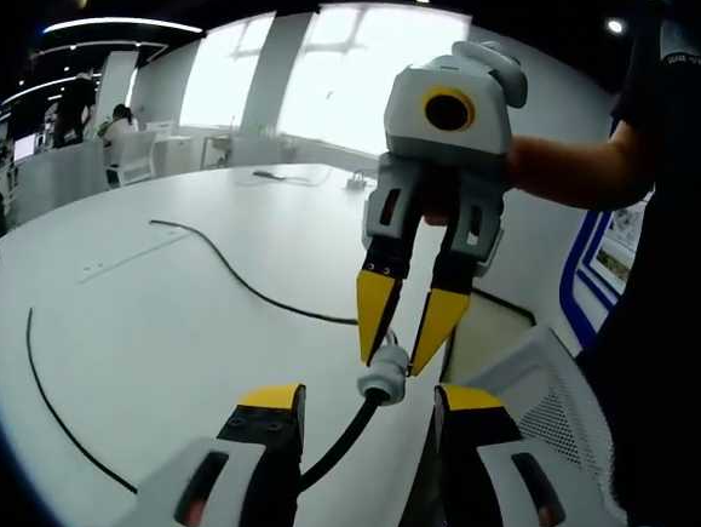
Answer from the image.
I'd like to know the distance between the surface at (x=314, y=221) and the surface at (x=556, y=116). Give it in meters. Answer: 2.390 meters.
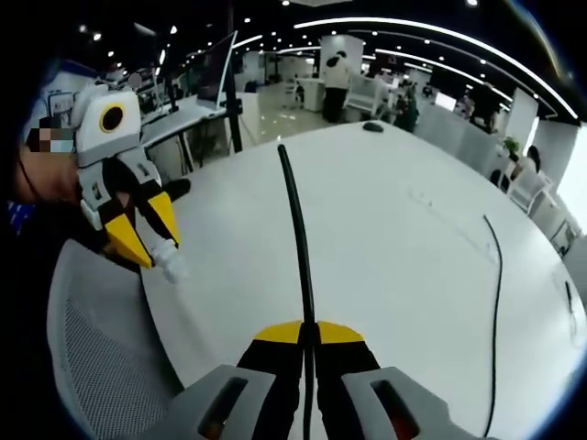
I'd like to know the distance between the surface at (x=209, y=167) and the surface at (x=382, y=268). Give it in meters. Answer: 0.506 meters.
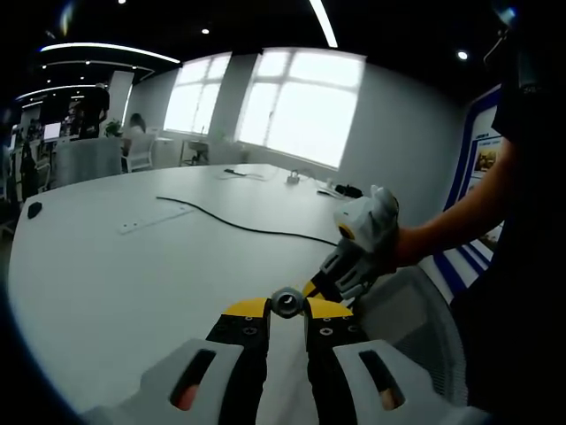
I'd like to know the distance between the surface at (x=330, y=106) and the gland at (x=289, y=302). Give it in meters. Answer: 2.768 meters.
